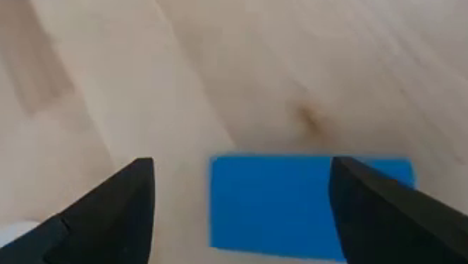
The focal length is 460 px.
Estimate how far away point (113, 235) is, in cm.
7.2
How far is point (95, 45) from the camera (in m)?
0.176
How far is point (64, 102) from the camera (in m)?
0.182
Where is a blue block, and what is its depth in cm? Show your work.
Location: (271, 212)
Edge pixels: (276, 156), (276, 254)
Span in pixels = 254 - 156 = 98 px
Physical span: about 3.0 cm
Distance = focal length * physical span / span in pixels = 460 * 3.0 / 98 = 14.1 cm
